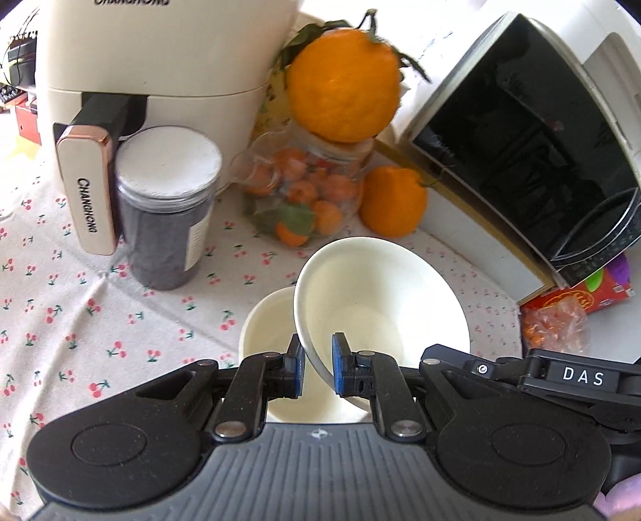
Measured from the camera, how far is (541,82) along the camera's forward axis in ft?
0.739

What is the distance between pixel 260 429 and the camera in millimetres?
61

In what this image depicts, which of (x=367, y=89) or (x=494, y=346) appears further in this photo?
(x=494, y=346)

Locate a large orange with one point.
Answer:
(345, 80)

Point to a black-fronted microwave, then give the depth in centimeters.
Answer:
(533,132), 28.0 centimeters

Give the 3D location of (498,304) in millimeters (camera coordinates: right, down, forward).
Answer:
(335, 59, 481)

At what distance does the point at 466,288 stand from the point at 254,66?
1.436ft

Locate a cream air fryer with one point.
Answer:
[160,56]

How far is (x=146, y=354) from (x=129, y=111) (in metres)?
0.182

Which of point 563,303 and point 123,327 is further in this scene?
point 563,303

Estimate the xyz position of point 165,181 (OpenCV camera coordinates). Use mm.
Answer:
(-89, -53, 153)

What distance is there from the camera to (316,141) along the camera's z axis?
0.235 metres

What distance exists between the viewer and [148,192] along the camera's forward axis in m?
0.145

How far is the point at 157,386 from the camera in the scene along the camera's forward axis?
7.4cm

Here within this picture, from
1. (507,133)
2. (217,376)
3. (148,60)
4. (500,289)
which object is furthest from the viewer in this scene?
(500,289)

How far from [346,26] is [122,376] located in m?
0.340

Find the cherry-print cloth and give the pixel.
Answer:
(80, 313)

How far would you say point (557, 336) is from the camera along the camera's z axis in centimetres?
58.3

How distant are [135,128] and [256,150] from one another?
13.0 cm

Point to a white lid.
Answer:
(168, 204)

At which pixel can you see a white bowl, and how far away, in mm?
(381,297), 198 mm

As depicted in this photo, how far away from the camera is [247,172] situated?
0.751ft

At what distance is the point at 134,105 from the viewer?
0.493ft
